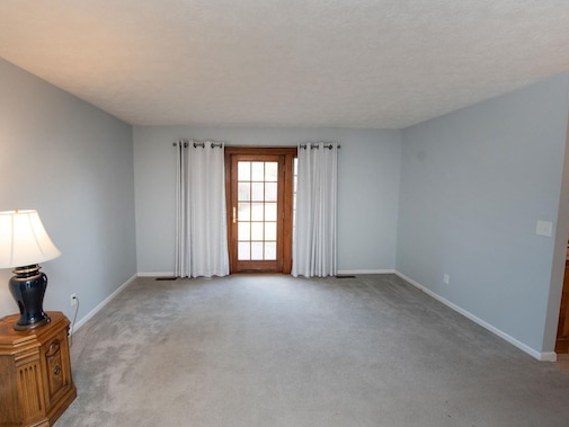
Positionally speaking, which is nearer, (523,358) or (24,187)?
(24,187)

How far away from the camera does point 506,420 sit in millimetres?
2000

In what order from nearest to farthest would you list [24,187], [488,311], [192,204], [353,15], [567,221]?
[353,15] < [24,187] < [567,221] < [488,311] < [192,204]

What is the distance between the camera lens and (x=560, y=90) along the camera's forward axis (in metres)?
2.49

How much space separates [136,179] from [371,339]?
12.8 feet

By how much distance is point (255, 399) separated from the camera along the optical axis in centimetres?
203

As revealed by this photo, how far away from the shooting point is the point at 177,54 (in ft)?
6.27

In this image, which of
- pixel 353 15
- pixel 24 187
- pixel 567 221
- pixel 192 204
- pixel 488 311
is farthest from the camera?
pixel 192 204

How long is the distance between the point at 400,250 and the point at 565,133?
2.77 metres

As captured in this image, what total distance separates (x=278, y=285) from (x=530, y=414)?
284 centimetres

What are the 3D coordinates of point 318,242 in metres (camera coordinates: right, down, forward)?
(0.53, 0.47, 4.69)

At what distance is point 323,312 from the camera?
3479 mm

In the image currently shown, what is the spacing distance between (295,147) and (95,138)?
2809mm

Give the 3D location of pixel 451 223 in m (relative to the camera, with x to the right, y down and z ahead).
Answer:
(2.06, 0.12, 3.73)

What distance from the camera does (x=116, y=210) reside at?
368 cm

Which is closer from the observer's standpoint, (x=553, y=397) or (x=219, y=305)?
(x=553, y=397)

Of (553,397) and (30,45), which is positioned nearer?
(30,45)

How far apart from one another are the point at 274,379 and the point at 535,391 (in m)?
1.93

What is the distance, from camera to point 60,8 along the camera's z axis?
4.39 feet

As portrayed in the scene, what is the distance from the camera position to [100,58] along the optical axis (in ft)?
6.30

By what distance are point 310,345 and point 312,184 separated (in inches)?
99.3

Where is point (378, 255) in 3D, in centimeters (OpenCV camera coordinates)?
(158, 71, 504)

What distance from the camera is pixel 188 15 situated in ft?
4.79
